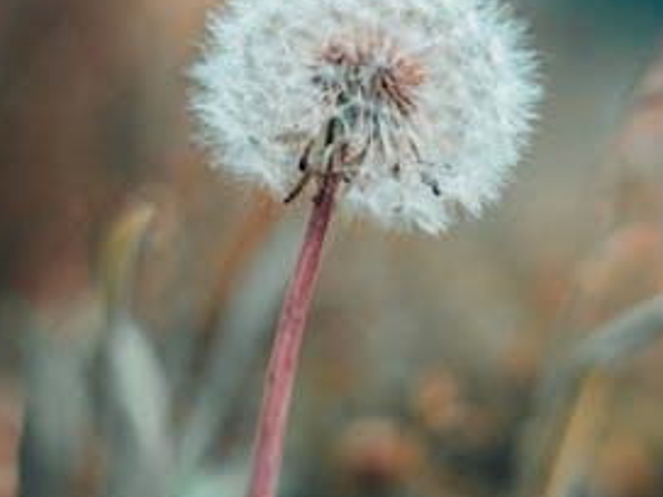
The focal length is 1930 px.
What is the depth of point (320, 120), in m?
0.247
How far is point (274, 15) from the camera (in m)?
0.261
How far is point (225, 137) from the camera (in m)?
0.256
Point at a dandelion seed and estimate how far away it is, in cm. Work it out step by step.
Location: (369, 84)
Endpoints: (205, 49), (532, 118)
Size in pixels = sqrt((532 - 205)^2 + (118 - 49)^2) = 334 px
Real size: about 4.4 cm
Distance = focal length * real size / size in pixels = 1930 * 4.4 / 334 = 25.4 cm
